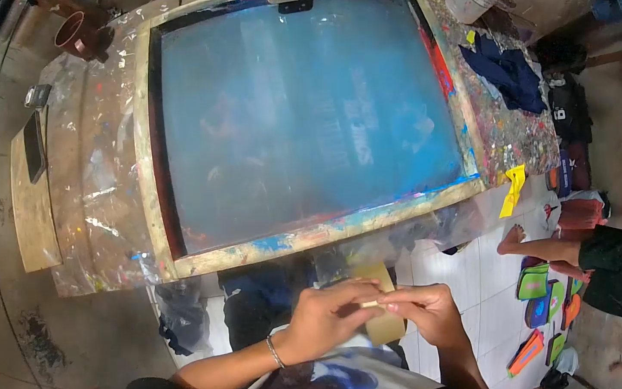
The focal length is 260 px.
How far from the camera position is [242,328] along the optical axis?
428 mm

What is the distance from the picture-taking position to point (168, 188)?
36.0cm

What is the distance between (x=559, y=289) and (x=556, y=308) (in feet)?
0.612

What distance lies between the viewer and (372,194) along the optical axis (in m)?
0.395

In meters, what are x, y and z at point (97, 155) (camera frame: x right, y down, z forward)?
(-0.390, -0.074, 0.359)

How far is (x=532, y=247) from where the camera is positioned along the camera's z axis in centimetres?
121.0

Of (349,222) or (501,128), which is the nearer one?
(349,222)

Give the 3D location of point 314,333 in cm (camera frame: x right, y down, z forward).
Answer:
(0.4, 15.2, 26.2)

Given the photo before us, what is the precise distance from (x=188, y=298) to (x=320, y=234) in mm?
863

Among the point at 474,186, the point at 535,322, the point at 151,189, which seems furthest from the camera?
the point at 535,322

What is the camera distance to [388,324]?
302 millimetres

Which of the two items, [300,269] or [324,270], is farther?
[300,269]

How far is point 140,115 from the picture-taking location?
12.96 inches

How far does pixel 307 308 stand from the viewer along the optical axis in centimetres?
27.2

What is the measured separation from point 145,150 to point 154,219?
3.99 inches

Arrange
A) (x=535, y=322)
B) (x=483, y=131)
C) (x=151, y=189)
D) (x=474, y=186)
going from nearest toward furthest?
1. (x=151, y=189)
2. (x=474, y=186)
3. (x=483, y=131)
4. (x=535, y=322)

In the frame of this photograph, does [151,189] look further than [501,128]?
No

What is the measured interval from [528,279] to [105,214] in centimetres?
199.6

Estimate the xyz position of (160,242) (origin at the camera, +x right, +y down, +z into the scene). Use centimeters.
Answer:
(-21.6, 6.7, 32.9)

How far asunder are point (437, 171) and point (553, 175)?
1.461m

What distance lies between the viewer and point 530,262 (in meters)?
1.201

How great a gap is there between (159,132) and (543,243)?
2.033 m

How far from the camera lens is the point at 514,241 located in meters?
1.163
